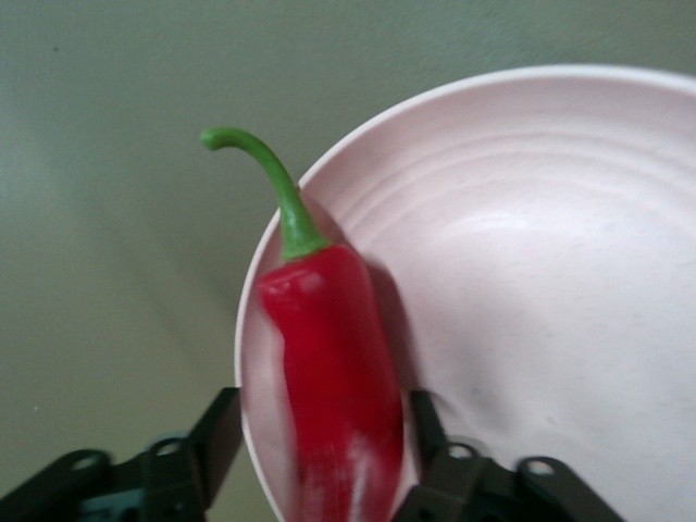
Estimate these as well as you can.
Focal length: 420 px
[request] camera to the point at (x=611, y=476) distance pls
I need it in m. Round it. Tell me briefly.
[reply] 0.13 metres or so.
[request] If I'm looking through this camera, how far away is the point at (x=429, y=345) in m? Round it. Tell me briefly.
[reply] Around 0.15 metres.
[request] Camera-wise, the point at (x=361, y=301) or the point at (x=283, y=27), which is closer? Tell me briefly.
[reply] The point at (x=361, y=301) sits closer.
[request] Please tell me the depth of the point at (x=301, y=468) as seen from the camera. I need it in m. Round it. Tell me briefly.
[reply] It's roughly 0.14 metres from the lens.
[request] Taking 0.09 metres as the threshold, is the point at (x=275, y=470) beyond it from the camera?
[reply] yep
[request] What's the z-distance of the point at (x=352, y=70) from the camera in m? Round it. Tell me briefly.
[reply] About 0.16 metres from the camera.
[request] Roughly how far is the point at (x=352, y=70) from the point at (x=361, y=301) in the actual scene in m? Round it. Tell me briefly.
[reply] Close to 0.09 metres.
